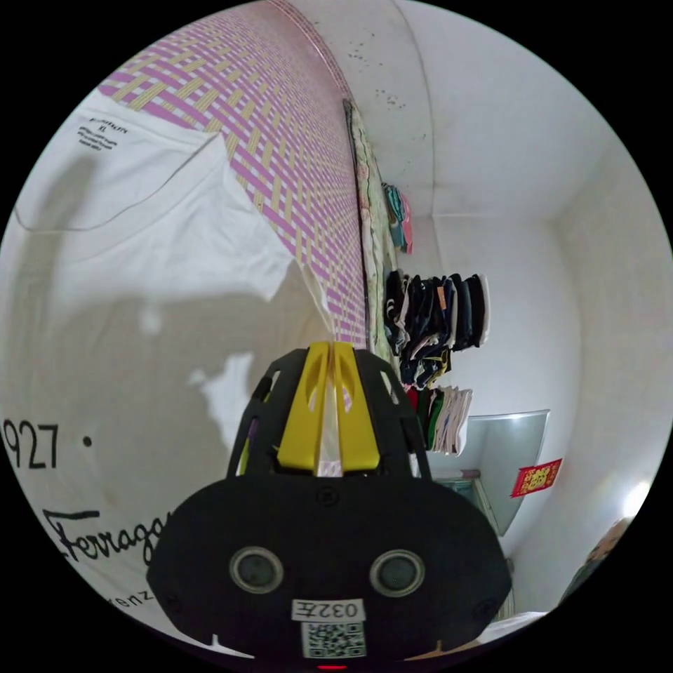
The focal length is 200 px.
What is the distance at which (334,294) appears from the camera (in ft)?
1.520

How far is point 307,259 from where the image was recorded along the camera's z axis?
34.2 cm

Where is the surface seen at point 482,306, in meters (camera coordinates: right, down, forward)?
(0.777, -0.166, 0.879)

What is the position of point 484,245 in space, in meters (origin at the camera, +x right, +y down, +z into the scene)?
(1.899, -1.183, 1.965)

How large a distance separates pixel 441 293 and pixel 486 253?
1961mm

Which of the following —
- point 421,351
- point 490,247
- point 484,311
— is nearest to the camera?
point 484,311

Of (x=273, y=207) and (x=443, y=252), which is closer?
(x=273, y=207)

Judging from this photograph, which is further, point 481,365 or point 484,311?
point 481,365

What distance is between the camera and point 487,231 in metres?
1.917

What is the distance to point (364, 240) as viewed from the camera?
81.5 centimetres

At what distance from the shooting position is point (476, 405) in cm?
205.3

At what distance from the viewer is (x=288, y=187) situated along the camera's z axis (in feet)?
0.911

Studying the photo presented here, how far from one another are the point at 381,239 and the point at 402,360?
0.772m

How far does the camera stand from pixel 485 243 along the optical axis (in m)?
1.955

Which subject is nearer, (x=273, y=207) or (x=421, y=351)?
(x=273, y=207)

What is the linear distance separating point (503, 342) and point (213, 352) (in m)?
2.748

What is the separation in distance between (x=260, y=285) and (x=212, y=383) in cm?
13.2

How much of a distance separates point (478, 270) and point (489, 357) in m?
1.089

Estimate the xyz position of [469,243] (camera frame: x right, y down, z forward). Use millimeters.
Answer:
(1728, -1226, 2082)

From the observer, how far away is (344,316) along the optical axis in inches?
20.67

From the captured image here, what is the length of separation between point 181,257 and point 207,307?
5.0 cm

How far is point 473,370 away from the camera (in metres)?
2.076

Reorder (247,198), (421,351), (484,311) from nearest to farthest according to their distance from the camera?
(247,198)
(484,311)
(421,351)
